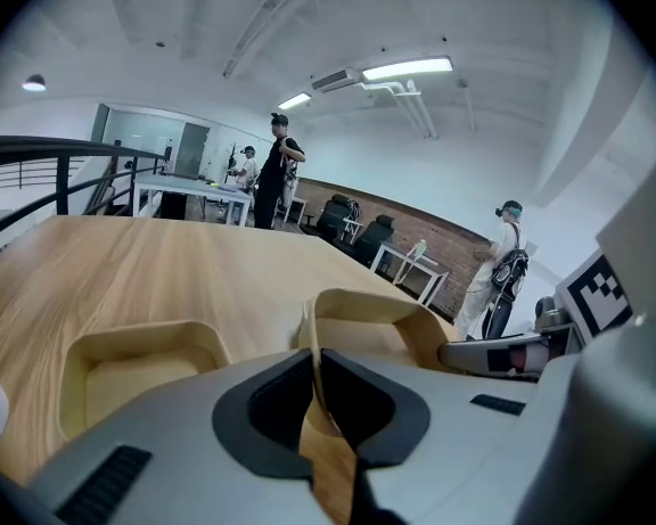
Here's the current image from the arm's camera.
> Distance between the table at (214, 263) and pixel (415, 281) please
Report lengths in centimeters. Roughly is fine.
304 centimeters.
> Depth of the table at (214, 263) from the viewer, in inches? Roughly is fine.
14 inches.
